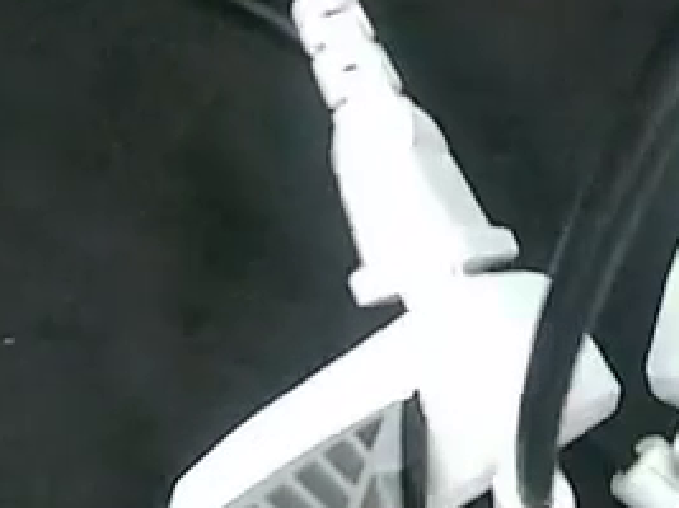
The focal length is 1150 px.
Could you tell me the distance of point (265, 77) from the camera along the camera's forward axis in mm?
158

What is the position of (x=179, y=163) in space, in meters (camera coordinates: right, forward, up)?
(-0.021, 0.160, 0.012)

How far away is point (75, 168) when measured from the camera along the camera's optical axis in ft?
0.53

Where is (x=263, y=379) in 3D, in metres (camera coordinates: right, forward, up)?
(-0.010, 0.162, -0.017)

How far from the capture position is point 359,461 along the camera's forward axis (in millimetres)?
118

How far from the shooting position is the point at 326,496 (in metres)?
0.11

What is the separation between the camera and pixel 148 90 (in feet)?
0.52

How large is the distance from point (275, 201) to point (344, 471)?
5.1cm

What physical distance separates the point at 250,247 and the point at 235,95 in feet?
0.07

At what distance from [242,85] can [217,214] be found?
0.02 metres

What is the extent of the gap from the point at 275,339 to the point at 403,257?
0.115 feet

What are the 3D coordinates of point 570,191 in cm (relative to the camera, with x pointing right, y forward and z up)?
(3.2, 15.7, 0.9)

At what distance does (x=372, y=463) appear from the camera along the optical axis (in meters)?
0.12

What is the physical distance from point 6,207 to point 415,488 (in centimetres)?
7.3

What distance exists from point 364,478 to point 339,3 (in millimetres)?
61

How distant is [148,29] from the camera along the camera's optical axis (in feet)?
0.52

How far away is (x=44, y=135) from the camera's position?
16.1 centimetres

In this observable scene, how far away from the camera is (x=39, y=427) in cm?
16.5
